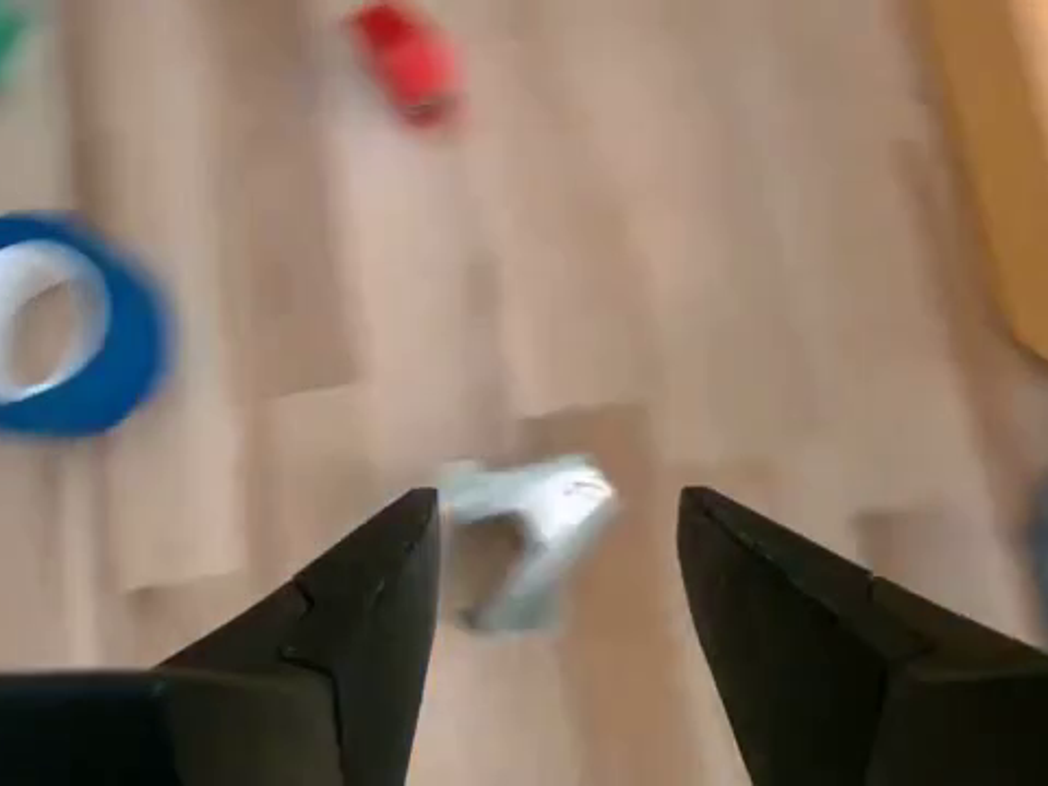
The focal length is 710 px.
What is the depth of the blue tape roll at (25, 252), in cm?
20.7
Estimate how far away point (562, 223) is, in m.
0.222
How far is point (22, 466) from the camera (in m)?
0.208
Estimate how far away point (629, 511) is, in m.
0.209
